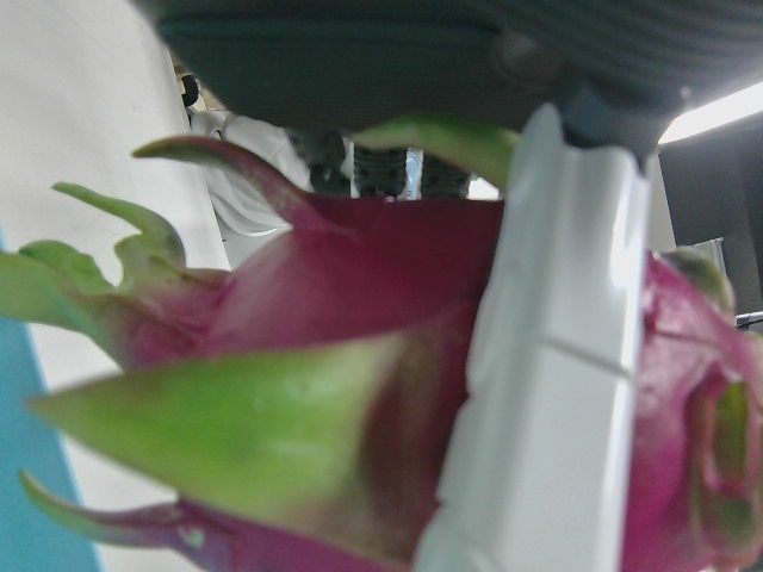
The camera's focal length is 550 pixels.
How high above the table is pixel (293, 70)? It's 25 cm up.
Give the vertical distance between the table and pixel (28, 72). It's 0 cm up.
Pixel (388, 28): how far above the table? Its height is 26 cm.
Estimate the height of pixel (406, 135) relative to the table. It's 26 cm up.
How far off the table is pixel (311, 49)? It's 25 cm up.
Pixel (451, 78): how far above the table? It's 27 cm up.
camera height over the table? It's 24 cm up.
